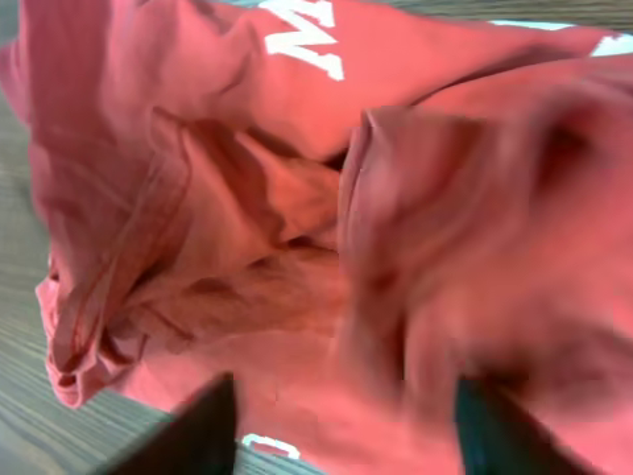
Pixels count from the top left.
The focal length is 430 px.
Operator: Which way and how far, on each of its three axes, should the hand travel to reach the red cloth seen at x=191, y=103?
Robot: left 3.2 inches, up 1.7 inches, forward 5.6 inches
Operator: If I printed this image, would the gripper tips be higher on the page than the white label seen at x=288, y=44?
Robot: no
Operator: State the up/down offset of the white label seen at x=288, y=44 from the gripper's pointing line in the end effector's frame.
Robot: up 2.8 inches
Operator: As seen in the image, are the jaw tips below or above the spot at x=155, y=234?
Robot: below
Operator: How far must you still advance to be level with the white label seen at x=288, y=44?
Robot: 4.8 inches
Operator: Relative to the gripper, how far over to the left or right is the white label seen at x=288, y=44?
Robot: left 1.1 inches
